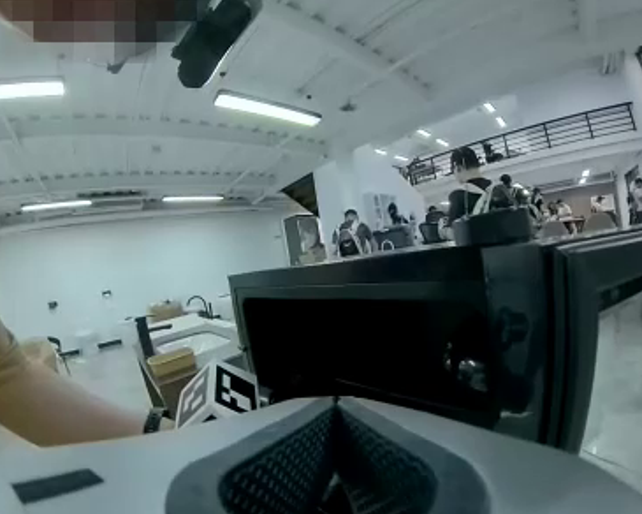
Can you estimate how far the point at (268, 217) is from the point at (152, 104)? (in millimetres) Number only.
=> 3315
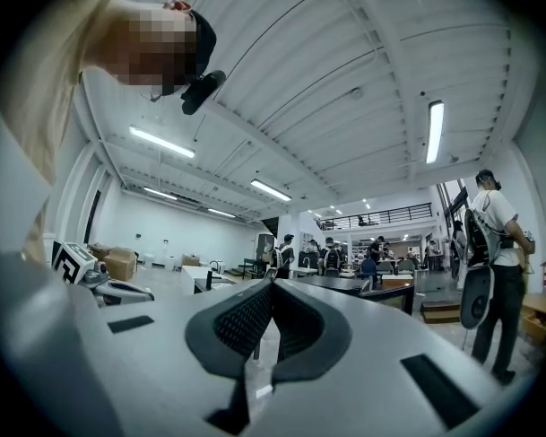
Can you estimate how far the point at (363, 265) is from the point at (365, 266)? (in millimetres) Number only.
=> 62
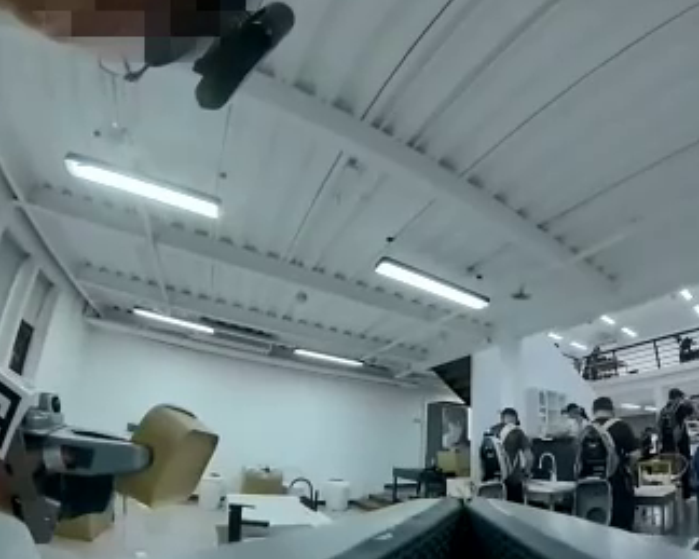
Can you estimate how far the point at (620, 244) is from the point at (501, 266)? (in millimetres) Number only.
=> 1143
